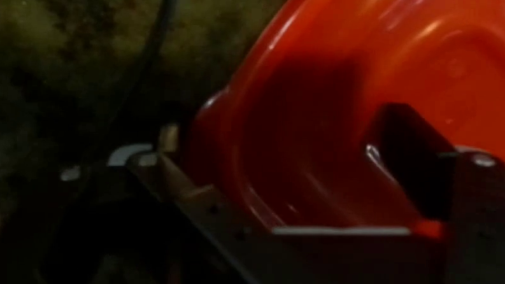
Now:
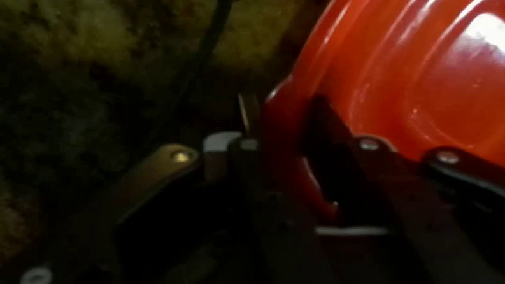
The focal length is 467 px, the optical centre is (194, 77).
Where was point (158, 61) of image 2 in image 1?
[94, 65]
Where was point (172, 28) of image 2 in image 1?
[109, 25]
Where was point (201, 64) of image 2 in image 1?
[148, 68]
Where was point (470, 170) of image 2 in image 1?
on the gripper
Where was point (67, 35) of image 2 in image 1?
out of view
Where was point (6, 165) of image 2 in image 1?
out of view
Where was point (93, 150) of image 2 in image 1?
[21, 171]
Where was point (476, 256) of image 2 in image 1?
on the gripper
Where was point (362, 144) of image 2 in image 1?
on the gripper
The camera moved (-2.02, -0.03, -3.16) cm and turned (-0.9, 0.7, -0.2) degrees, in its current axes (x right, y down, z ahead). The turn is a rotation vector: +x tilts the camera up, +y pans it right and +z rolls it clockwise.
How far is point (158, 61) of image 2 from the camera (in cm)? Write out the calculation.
Same point in image 1: (94, 65)
Lens distortion: small
Corrected for the turn = (94, 65) rotated by (0.9, -0.7, 0.2) degrees = (88, 57)
Shift in x = 88 - 158 = -70 px
Pixels from centre = 88 - 194 = -106 px
Depth = (focal length × move right - pixels from centre × move ahead) / shift = (467 × (-2.02) - (-106) × (-3.16)) / (-70) = (-943.34 - 334.96) / (-70) = -1278.3 / (-70) = 18.3 cm
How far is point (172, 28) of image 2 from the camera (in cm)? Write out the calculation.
Same point in image 1: (109, 25)
Lens distortion: small
Corrected for the turn = (109, 25) rotated by (0.9, -0.7, 0.2) degrees = (103, 17)
Shift in x = 103 - 172 = -69 px
Pixels from centre = 103 - 194 = -91 px
Depth = (focal length × move right - pixels from centre × move ahead) / shift = (467 × (-2.02) - (-91) × (-3.16)) / (-69) = (-943.34 - 287.56) / (-69) = -1230.9 / (-69) = 17.8 cm
